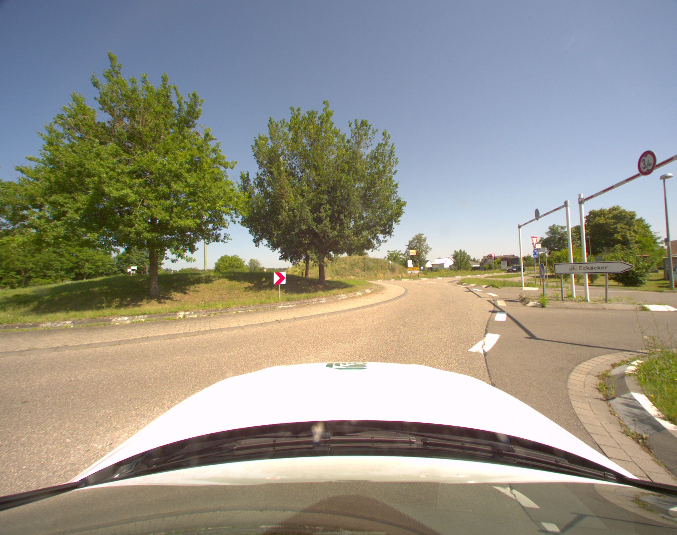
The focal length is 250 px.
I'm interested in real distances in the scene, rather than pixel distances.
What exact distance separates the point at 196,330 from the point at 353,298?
6.70m

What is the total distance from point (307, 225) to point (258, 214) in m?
3.16

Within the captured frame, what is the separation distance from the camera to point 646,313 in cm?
736

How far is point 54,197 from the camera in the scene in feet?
23.8

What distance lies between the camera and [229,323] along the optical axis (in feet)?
22.6

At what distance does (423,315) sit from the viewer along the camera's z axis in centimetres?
779

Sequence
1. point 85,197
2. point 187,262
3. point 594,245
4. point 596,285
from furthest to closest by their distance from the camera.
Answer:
1. point 594,245
2. point 596,285
3. point 187,262
4. point 85,197

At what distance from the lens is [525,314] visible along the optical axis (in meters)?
7.57

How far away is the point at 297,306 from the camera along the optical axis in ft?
30.8

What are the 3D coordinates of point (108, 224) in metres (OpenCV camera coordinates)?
(-7.34, -1.28, 7.93)

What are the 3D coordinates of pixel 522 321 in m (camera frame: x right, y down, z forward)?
(4.75, 1.44, 6.71)

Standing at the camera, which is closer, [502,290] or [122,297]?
[122,297]

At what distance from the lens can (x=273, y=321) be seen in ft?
23.3

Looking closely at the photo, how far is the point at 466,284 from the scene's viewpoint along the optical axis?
63.9 feet

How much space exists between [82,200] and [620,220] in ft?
222

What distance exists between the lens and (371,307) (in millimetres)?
9823

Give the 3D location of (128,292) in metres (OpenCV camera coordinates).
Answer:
(-9.10, 1.12, 10.75)

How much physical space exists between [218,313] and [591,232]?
63.5 m

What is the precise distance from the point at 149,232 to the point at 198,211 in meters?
1.82

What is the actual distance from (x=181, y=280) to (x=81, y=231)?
20.0 feet

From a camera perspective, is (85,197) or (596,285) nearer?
(85,197)

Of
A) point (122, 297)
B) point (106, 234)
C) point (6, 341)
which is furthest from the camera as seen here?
point (122, 297)

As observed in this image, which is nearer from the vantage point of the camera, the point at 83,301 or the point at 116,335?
the point at 116,335
